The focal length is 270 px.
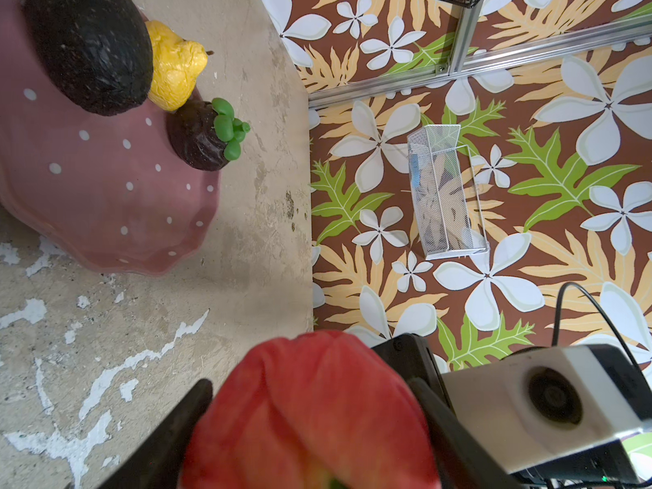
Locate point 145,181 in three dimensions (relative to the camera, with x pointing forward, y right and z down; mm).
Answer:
(223, -154, -50)

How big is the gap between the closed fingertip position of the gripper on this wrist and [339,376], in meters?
0.027

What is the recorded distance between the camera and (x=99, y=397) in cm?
18.9

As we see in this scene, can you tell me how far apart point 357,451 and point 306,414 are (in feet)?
0.046

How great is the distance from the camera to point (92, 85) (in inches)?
5.95

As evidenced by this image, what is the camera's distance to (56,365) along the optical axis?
0.164 metres

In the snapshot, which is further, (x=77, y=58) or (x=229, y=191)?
(x=229, y=191)

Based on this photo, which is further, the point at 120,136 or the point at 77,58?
the point at 120,136

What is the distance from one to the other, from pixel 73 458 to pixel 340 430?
218 millimetres

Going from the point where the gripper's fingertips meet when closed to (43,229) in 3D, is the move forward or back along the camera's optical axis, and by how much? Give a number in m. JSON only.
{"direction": "forward", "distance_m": 0.048}

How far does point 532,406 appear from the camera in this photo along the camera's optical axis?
129 mm

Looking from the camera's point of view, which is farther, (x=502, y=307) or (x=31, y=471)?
(x=502, y=307)

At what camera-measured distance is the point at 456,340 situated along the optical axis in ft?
2.213

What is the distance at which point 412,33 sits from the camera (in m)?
0.637

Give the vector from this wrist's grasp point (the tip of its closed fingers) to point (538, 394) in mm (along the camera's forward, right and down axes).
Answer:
(33, 100, 12)

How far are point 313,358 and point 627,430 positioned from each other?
11.8 cm

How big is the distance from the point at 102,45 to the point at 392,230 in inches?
26.56

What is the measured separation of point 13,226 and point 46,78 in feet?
0.283

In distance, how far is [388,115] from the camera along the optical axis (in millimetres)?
785

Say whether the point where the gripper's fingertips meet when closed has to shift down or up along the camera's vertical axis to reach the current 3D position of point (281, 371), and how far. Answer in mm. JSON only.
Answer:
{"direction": "up", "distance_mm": 17}

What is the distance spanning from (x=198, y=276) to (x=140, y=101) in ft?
0.563

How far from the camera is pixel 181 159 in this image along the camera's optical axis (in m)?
0.263

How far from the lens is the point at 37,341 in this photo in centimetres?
15.5

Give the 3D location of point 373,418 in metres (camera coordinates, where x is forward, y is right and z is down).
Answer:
(0.071, 0.012, 0.041)

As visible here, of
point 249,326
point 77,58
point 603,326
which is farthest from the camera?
point 603,326

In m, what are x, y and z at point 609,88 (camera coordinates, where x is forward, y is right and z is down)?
(0.663, 0.641, -0.333)

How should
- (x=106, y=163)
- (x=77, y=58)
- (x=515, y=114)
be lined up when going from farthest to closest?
1. (x=515, y=114)
2. (x=106, y=163)
3. (x=77, y=58)
